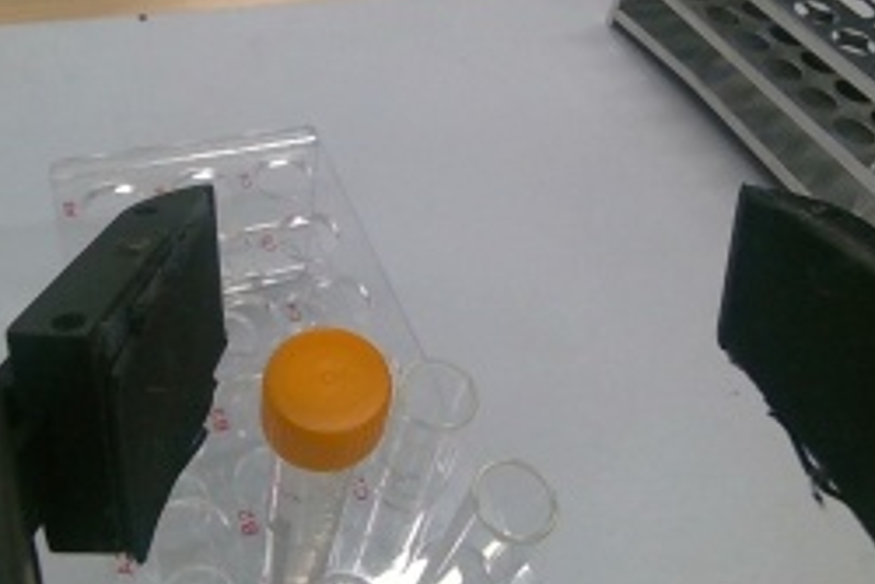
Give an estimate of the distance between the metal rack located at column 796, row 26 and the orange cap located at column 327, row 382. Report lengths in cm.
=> 30.1
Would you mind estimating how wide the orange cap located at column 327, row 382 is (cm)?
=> 1.9
